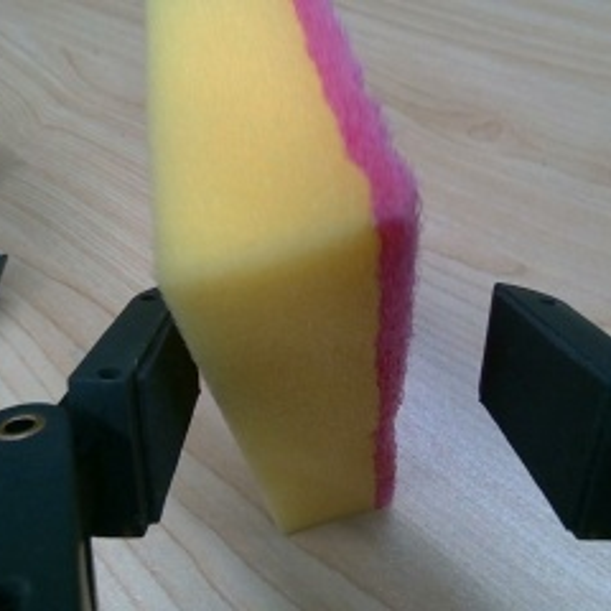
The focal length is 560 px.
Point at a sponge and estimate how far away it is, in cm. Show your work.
Pixel: (281, 174)
Edges: (156, 268), (413, 258)
Apparent span = √((413 − 156)² + (268 − 258)²) = 257 px
True span ≈ 2.9 cm
Distance = focal length × true span ÷ apparent span = 560 × 2.9 ÷ 257 = 6.3 cm
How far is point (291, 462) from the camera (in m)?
0.106
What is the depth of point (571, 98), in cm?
23.2
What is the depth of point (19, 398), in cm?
17.9
